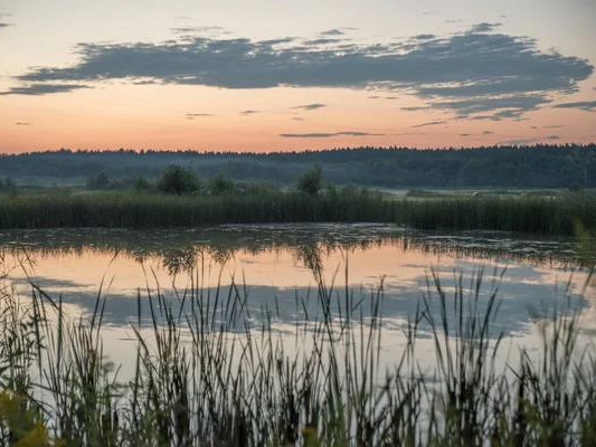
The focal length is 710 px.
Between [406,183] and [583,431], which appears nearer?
[583,431]

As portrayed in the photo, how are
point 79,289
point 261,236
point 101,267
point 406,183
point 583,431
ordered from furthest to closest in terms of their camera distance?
point 406,183
point 261,236
point 101,267
point 79,289
point 583,431

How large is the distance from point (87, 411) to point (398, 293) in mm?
6269

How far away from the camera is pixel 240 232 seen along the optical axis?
15739mm

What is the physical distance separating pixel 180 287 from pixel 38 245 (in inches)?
247

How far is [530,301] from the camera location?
7452 millimetres

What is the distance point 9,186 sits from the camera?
48579 millimetres

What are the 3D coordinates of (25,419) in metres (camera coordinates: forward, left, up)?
(1.60, 0.62, -0.45)

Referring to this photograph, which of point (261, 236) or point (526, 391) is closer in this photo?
point (526, 391)

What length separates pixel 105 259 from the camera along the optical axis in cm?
1132

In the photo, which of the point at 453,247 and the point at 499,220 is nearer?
the point at 453,247

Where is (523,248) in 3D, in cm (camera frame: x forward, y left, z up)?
(1229, -391, -44)

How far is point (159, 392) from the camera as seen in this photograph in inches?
127

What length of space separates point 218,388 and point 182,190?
20.8 m

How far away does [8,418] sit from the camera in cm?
140

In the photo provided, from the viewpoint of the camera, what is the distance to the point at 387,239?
14.5 metres

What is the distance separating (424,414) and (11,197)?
648 inches

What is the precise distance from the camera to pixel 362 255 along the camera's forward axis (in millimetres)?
11785

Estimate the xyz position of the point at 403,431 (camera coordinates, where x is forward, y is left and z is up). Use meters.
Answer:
(2.33, -0.35, -0.69)

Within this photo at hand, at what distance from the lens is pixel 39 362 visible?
340cm

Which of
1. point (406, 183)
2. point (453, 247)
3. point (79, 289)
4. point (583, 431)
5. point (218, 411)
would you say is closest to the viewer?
point (583, 431)

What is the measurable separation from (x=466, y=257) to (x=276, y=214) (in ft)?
29.2

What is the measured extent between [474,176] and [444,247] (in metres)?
50.7
